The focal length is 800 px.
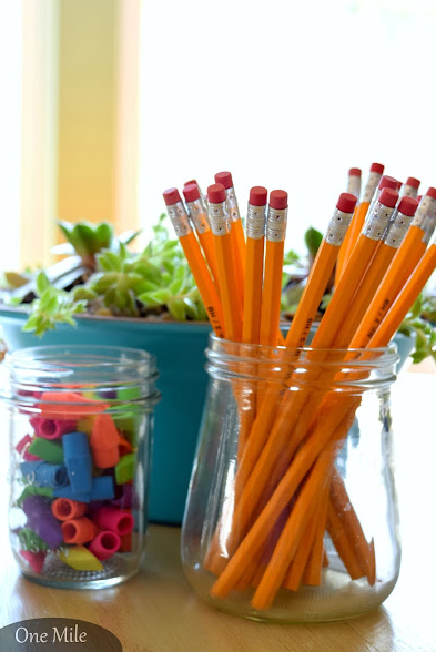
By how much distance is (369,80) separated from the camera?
10.6 feet

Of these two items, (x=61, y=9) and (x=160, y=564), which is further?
(x=61, y=9)

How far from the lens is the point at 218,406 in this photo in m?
0.47

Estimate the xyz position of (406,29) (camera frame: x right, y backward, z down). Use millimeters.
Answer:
(748, -3207, -1176)

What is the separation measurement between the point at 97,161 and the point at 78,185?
4.6 inches

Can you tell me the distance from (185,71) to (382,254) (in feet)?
9.51

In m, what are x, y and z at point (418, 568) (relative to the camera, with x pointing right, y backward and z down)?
(0.14, -0.54, 0.16)

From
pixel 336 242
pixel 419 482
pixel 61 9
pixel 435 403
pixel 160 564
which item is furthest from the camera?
pixel 61 9

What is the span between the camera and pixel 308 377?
43cm

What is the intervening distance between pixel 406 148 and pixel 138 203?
3.65 ft

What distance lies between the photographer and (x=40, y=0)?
114 inches

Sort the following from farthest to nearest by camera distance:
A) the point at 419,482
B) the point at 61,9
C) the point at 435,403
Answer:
the point at 61,9 → the point at 435,403 → the point at 419,482

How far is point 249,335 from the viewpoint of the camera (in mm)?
444

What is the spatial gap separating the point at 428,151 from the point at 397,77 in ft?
1.05

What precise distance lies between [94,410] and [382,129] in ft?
9.84

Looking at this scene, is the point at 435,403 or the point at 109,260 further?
the point at 435,403

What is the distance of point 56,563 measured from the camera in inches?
18.7

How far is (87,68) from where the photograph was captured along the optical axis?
300cm

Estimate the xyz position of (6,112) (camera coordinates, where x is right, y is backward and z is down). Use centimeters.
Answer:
(-78, -297, -79)

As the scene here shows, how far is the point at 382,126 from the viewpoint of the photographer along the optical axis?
128 inches

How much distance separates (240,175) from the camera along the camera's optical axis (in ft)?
10.7

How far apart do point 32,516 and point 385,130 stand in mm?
3035

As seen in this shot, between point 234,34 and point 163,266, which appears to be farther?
point 234,34
